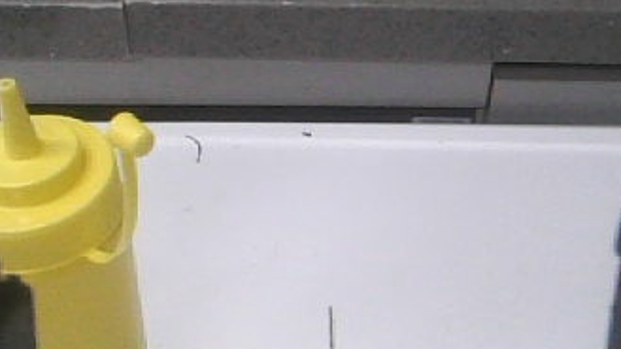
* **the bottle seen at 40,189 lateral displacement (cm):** left by 8.8
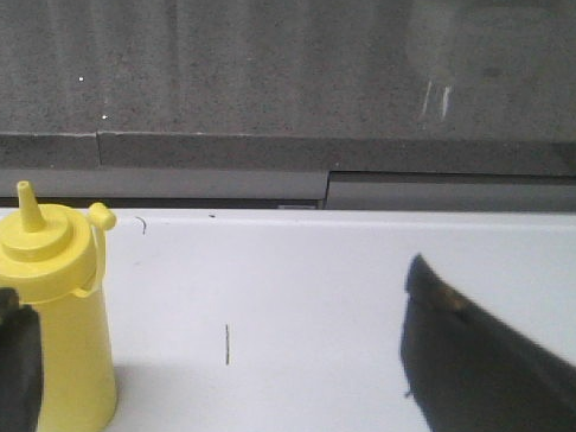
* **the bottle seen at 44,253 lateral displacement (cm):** left by 8.8
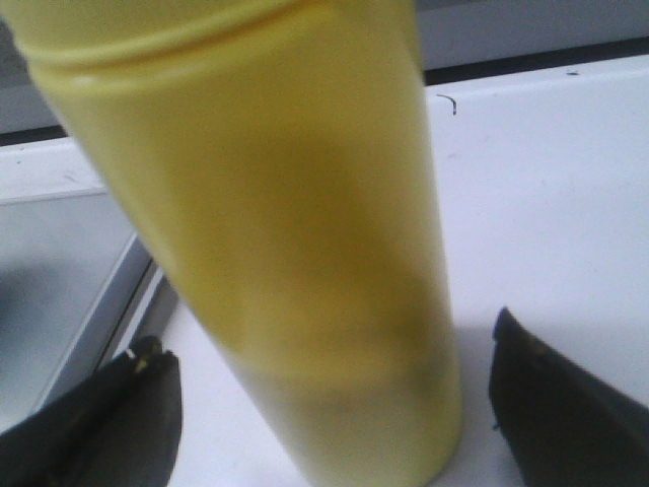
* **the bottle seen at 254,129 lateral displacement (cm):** left by 1.2
